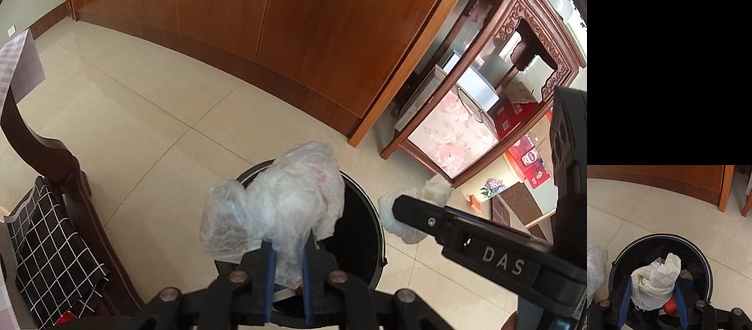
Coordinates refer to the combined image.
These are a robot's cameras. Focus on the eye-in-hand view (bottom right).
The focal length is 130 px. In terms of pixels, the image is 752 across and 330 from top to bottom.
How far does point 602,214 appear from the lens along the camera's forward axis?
2.384ft

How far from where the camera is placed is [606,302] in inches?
2.78

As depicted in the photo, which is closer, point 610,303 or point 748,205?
point 610,303

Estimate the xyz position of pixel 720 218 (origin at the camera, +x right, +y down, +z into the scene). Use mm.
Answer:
(252, -138, 583)

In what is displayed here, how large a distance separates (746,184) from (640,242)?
776 mm

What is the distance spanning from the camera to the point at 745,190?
0.63 meters

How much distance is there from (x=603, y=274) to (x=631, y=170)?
0.73 m

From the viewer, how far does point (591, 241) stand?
65.7cm

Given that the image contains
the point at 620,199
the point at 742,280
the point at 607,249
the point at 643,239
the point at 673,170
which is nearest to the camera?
the point at 643,239

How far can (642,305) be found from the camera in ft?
0.36

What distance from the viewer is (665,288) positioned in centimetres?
10.1

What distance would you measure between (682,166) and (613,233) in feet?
1.62

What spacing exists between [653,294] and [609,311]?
0.04m

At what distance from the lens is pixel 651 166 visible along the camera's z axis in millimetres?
561

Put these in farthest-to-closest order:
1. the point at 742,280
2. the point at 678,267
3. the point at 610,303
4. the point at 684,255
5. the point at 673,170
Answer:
the point at 673,170
the point at 742,280
the point at 684,255
the point at 678,267
the point at 610,303

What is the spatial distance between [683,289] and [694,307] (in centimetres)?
2.2

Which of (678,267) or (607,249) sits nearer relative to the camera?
(678,267)

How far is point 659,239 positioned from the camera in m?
0.32

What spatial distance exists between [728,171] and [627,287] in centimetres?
49.1

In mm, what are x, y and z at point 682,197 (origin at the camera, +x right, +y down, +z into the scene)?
(80, -274, 667)

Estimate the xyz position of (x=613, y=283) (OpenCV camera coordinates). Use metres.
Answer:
(-0.137, 0.090, 0.288)

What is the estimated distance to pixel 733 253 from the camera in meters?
0.51

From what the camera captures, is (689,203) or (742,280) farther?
(689,203)
